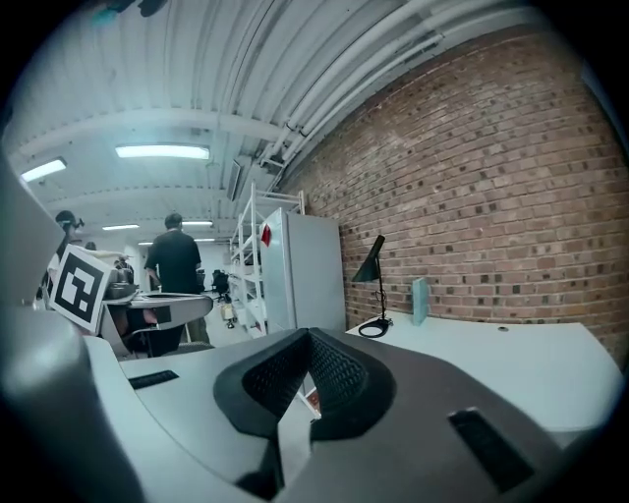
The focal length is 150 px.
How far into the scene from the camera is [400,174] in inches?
32.83

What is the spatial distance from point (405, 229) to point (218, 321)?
3540mm

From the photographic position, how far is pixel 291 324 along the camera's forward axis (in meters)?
0.92

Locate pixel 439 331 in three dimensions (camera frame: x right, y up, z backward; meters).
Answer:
(0.622, -0.374, -0.550)

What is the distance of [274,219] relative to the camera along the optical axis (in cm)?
101.1

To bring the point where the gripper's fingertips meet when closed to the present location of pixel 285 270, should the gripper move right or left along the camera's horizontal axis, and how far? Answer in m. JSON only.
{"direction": "left", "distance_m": 0.167}

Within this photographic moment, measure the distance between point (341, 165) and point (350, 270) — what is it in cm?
97.4

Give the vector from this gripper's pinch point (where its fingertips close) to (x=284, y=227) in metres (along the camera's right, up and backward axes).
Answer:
(-0.179, 0.236, -0.846)

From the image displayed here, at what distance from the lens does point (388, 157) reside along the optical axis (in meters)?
0.88

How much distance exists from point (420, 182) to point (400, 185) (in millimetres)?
132

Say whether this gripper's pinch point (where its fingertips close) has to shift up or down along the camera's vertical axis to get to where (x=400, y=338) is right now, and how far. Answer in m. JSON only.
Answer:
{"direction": "down", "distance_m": 0.340}

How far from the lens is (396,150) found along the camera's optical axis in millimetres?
823

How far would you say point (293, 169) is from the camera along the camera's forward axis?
198.6 cm

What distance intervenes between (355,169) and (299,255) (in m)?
0.87

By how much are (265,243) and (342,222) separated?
0.69 metres

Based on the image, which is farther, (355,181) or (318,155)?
(318,155)

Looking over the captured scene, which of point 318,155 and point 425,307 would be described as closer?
point 425,307

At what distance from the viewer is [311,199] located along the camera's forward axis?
1673mm

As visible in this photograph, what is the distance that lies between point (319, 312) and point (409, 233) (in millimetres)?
824

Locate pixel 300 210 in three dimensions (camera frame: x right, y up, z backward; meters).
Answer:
(-0.149, 0.522, -1.687)

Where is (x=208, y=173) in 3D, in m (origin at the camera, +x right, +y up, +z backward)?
(-1.846, 1.459, -2.125)

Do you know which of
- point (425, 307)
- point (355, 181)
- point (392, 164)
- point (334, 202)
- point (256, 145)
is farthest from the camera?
point (256, 145)

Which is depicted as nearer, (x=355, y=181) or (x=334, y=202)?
(x=355, y=181)

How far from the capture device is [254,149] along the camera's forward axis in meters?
1.83

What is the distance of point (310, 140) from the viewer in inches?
59.55

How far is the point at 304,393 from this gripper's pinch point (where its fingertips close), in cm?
129.2

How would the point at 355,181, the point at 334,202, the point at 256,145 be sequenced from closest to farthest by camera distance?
the point at 355,181, the point at 334,202, the point at 256,145
